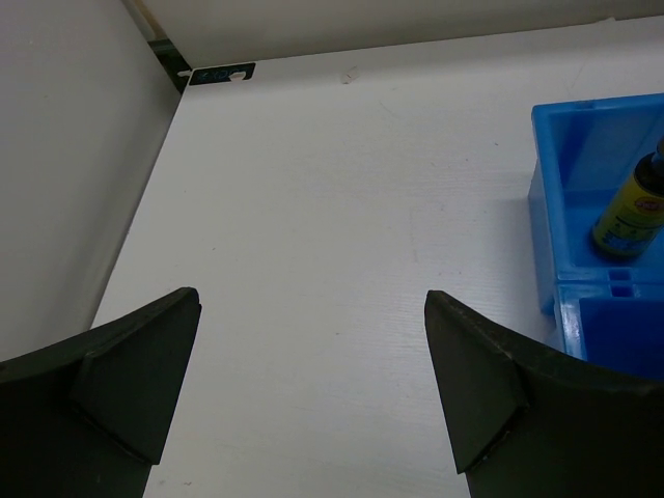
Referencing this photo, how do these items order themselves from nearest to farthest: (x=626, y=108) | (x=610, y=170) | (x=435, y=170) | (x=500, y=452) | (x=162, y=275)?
1. (x=500, y=452)
2. (x=626, y=108)
3. (x=610, y=170)
4. (x=435, y=170)
5. (x=162, y=275)

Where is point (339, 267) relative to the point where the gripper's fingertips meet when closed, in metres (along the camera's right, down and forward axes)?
(0.022, -0.002, 0.284)

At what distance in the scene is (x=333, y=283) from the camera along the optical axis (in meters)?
0.427

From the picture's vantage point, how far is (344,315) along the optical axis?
1.341 feet

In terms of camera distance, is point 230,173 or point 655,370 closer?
point 655,370

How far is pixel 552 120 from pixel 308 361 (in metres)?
0.299

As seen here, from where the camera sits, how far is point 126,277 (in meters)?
0.504

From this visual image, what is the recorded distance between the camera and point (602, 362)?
1.078 feet

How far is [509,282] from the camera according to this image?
0.380 metres

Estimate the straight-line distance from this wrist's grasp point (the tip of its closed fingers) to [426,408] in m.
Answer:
0.253

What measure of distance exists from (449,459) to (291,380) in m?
0.156

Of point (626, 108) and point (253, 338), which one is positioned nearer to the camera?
point (626, 108)

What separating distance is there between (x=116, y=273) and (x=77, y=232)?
0.241 ft

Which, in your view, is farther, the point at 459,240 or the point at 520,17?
the point at 520,17

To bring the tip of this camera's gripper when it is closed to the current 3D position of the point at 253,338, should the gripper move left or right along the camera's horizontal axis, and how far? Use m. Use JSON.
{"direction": "left", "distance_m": 0.068}

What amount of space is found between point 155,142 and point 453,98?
452 mm

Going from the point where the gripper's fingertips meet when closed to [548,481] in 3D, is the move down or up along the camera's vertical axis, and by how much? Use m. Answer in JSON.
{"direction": "down", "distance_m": 0.023}

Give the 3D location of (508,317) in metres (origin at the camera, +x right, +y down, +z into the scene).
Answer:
(0.167, 0.059, 0.367)

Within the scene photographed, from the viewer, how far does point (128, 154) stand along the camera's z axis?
1.945 feet

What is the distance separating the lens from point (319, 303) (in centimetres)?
42.2

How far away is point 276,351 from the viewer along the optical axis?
0.411 meters

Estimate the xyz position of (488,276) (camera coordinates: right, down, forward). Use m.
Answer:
(0.156, 0.022, 0.387)

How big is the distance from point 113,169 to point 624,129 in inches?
23.21

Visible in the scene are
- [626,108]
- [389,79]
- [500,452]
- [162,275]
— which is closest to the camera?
[500,452]

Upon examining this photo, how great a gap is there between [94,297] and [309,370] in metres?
0.334

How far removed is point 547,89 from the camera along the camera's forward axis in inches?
18.06

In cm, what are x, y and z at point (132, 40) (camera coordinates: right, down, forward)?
(-28.1, -31.0, 58.9)
